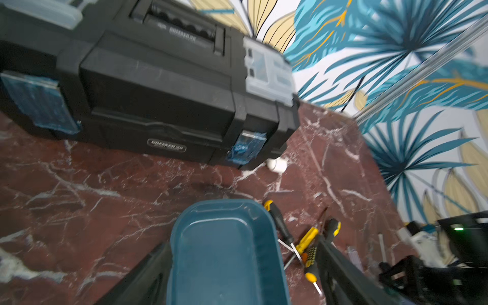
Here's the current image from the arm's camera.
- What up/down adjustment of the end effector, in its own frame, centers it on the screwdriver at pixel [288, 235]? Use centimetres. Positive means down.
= 20.9
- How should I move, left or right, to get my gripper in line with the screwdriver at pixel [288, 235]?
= right
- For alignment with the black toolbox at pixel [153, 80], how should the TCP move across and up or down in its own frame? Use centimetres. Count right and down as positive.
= -10.2, -6.8
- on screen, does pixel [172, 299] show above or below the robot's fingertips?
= Below
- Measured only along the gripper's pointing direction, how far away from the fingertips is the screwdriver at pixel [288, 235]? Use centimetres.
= 17.4
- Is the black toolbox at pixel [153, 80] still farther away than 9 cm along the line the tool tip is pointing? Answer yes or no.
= Yes
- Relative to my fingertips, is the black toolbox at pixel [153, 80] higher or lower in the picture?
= Higher
